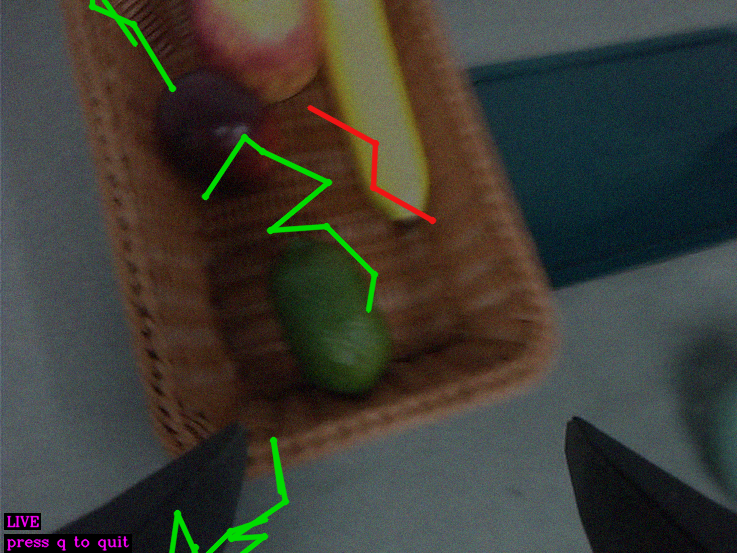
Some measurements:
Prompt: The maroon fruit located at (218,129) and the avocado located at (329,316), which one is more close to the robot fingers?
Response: The avocado, it's closer.

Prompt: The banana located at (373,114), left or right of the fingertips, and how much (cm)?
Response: Around 2.0 cm left.

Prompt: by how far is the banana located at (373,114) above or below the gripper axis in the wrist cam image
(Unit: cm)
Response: Go 5.8 cm up.

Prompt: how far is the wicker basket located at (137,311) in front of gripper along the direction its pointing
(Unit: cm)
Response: It's 13.2 cm.

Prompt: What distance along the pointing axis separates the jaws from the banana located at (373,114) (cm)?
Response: Roughly 21.9 cm ahead of the tips.

